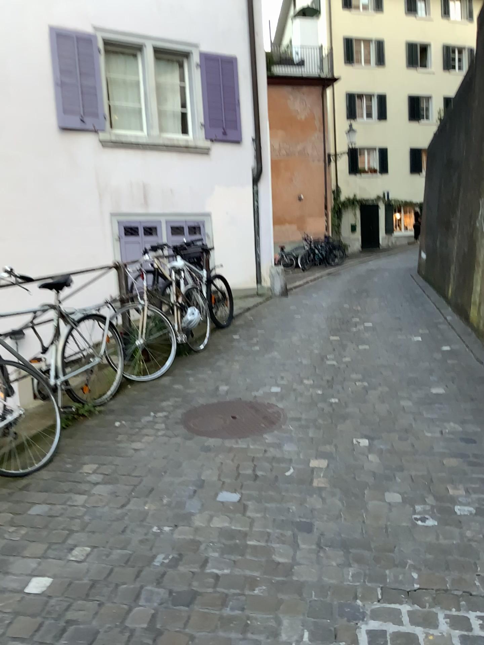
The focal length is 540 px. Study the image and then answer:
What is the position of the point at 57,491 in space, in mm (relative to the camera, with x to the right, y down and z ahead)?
(-932, 896, 2732)

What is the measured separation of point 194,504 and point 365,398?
5.82 ft

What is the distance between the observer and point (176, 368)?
489 cm

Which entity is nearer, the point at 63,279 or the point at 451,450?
the point at 451,450

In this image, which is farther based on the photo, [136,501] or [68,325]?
[68,325]

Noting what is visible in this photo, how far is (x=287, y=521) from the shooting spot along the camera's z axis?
93.5 inches

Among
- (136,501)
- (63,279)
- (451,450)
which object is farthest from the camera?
(63,279)

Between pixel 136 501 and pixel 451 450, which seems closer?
pixel 136 501

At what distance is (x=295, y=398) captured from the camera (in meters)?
3.98

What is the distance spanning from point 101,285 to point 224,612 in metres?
2.88

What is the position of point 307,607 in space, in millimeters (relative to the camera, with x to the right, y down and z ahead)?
(231, 1014, 1864)

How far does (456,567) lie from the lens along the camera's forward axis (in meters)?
2.04

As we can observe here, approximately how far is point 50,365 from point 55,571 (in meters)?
1.68

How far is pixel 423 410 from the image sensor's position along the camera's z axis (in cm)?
361

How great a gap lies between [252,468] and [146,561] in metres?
0.89

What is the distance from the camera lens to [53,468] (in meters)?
2.98

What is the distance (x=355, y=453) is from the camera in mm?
3027

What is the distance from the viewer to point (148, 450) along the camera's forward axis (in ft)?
10.5

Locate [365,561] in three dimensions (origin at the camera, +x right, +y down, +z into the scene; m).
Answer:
(0.48, 0.96, 2.09)

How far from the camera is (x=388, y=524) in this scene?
2328 millimetres

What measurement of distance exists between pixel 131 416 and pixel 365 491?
5.94 ft

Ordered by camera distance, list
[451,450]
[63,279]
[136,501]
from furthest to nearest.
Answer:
[63,279] → [451,450] → [136,501]

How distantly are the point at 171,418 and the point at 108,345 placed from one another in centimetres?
89
